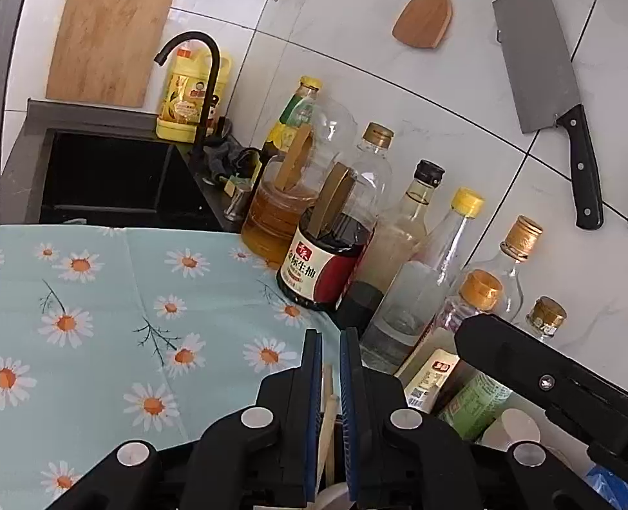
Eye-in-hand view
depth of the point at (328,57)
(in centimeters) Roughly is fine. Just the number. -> 66
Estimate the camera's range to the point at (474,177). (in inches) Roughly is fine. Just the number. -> 17
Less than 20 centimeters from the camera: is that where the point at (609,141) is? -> nope
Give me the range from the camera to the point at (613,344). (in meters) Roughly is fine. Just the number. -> 0.30
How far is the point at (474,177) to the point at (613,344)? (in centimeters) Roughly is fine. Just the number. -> 25
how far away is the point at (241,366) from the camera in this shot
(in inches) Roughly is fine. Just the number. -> 16
